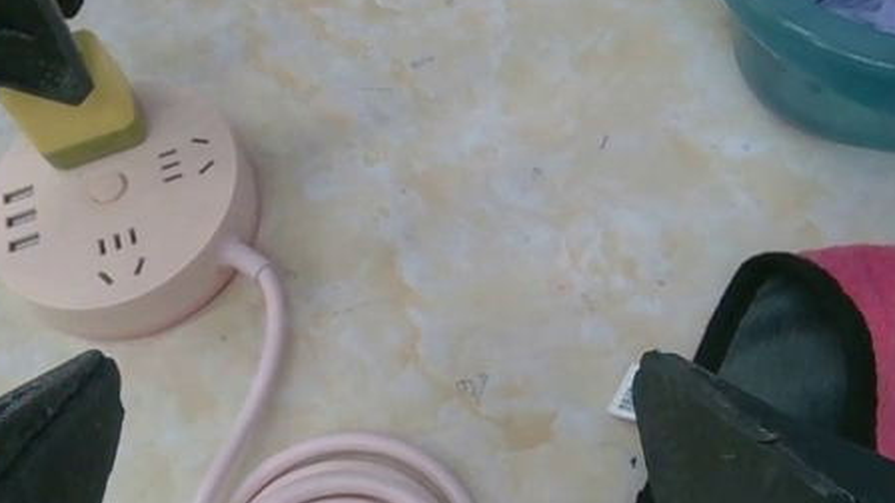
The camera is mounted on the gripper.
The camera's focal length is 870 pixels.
With y pointing up, when moving the mouse from the socket to the yellow plug, is the vertical offset negative or positive?
Answer:
positive
If this photo were rotated 180 degrees, which would then sit nearer the top edge, the socket or the yellow plug?
Answer:
the socket
Is the yellow plug inside a full-height crop that spans from the image's left edge to the gripper?
Answer:
yes
Cropping away the half of the image without the yellow plug, which half would be kept, left or right?
Answer:
left
